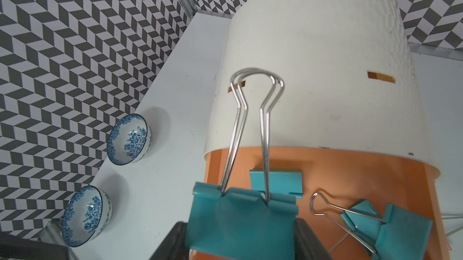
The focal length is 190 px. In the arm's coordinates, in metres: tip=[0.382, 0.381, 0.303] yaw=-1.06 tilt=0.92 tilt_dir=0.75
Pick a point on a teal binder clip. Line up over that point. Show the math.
Teal binder clip: pixel (242, 229)
Going straight down, the gripper lands at: (232, 226)
Offset right in the image ~ 0.008 m
Offset up in the image ~ 0.000 m
Image right, in the arm's axes = (cos(yaw), sin(yaw)) = (cos(-1.06), sin(-1.06)) = (0.489, -0.872)
Image up, in the arm's axes = (-sin(yaw), cos(yaw)) = (0.872, 0.489)
Move = offset right * image right + offset up * image up = 0.008 * (0.489, -0.872) + 0.000 * (0.872, 0.489) = (0.004, -0.007) m
New position = tip + move = (0.382, 0.381) + (0.004, -0.007) = (0.386, 0.374) m
Length of the move = sqrt(0.004**2 + (-0.007)**2) = 0.008 m
Lined up before moving (within 0.02 m)? 0.008 < 0.02, so yes
